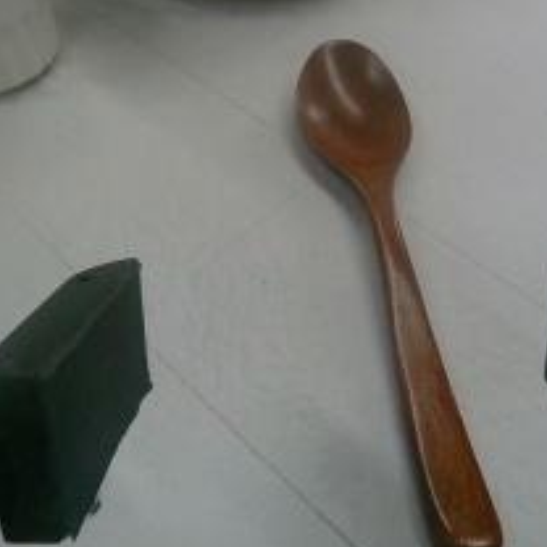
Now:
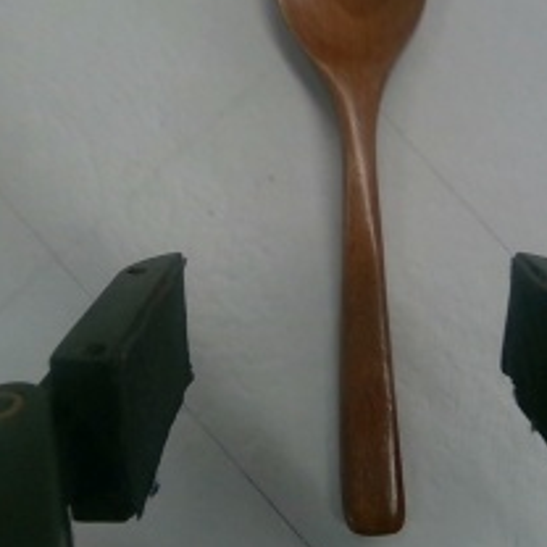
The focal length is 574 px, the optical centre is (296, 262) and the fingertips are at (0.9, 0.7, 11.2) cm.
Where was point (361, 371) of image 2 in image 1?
[422, 388]
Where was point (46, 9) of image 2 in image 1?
[128, 158]
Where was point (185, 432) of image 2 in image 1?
[252, 474]
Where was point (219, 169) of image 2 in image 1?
[269, 251]
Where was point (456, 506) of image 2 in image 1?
out of view
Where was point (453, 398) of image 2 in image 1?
[515, 420]
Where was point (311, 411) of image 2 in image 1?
[379, 443]
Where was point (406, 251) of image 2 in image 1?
[437, 300]
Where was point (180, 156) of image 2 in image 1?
[235, 245]
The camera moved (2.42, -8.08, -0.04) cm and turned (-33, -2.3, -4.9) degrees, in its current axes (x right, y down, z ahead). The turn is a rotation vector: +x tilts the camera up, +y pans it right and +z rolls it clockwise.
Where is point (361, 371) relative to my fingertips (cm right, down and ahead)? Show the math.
Same point in image 1: (422, 388)
Lens distortion: small
Without the rotation = (422, 388) rotated by (33, 2.3, 4.9) degrees = (455, 58)
Parallax in y = 58 − 371 = -313 px
Pixels from centre = 58 − 262 = -204 px
Depth = (focal length × move down − pixels from centre × move ahead) / parallax = (574 × (-8.08) − (-204) × (-0.04)) / (-313) = (-4637.92 − 8.16) / (-313) = -4646.08 / (-313) = 14.8 cm
Right of the camera = (x − centre x) × depth / focal length = (361 − 296) × 14.8 / 574 = 1.7 cm
Down from the camera = (y − centre y) × depth / focal length = (371 − 262) × 14.8 / 574 = 2.8 cm
From the fingertips = (right, down, depth) − fingertips = (1.7, 2.8, 14.8) − (0.9, 0.7, 11.2) = (0.8, 2.1, 3.6) cm
Is that point where the fingertips would close? no
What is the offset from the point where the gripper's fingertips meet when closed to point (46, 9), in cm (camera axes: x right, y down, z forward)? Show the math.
Same point in image 1: (128, 158)
Lens distortion: small
Without the rotation = (128, 158) rotated by (33, 2.3, 4.9) degrees = (128, -294)
Parallax in y = -294 − 9 = -303 px
Pixels from centre = -294 − 262 = -556 px
Depth = (focal length × move down − pixels from centre × move ahead) / parallax = (574 × (-8.08) − (-556) × (-0.04)) / (-303) = (-4637.92 − 22.24) / (-303) = -4660.16 / (-303) = 15.4 cm
Right of the camera = (x − centre x) × depth / focal length = (46 − 296) × 15.4 / 574 = -6.7 cm
Down from the camera = (y − centre y) × depth / focal length = (9 − 262) × 15.4 / 574 = -6.8 cm
From the fingertips = (right, down, depth) − fingertips = (-6.7, -6.8, 15.4) − (0.9, 0.7, 11.2) = (-7.6, -7.5, 4.2) cm
Is that point where the fingertips would close? no
